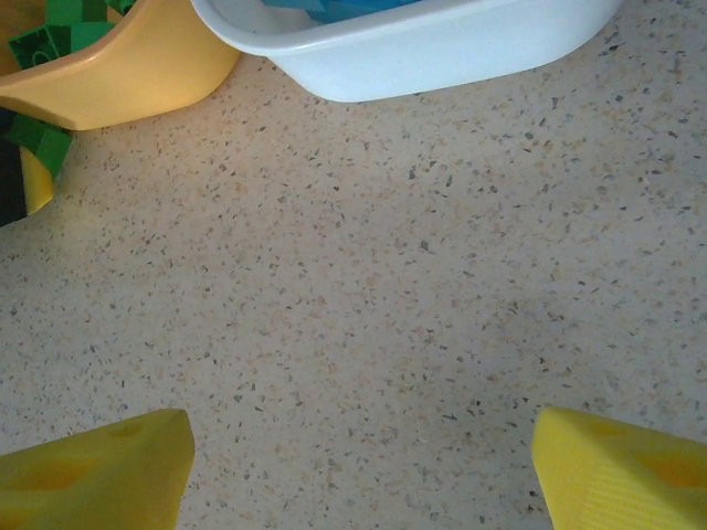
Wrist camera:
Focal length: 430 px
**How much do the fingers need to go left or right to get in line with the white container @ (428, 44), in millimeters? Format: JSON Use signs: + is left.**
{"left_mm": -21}

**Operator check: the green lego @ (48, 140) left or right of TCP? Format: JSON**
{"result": "left"}

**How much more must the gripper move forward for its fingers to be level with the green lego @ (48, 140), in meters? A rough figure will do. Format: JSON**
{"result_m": 0.19}

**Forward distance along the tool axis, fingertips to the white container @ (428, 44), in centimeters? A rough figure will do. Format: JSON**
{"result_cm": 8}

